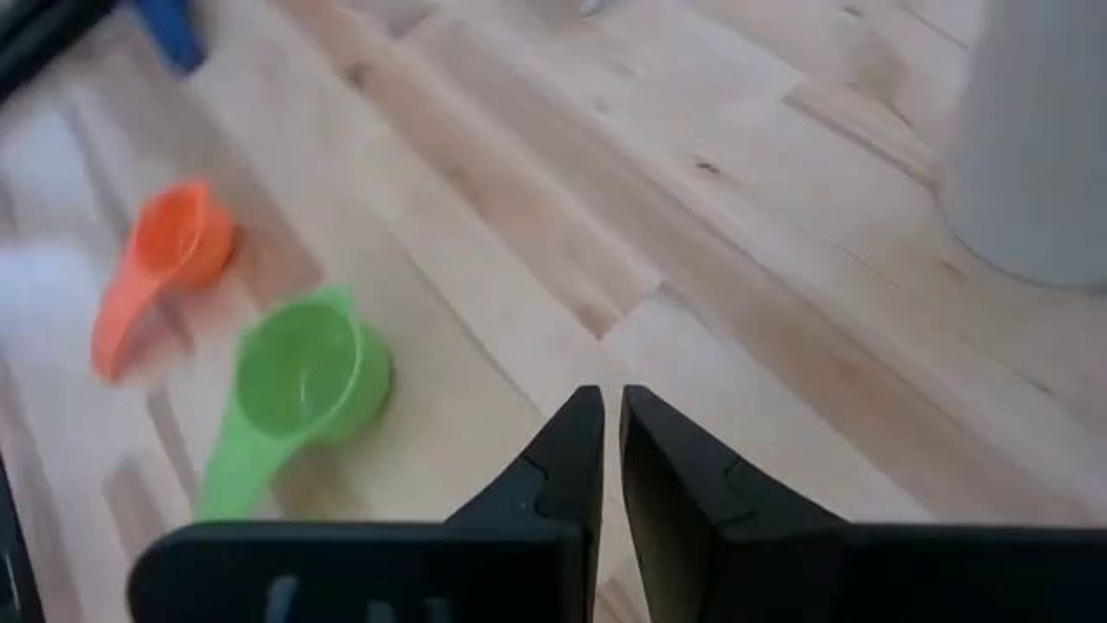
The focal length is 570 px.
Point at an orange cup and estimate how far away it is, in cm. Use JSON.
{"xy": [182, 234], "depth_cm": 33.9}
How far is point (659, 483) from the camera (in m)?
0.076
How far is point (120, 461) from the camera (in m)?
0.329
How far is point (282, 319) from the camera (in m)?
0.285
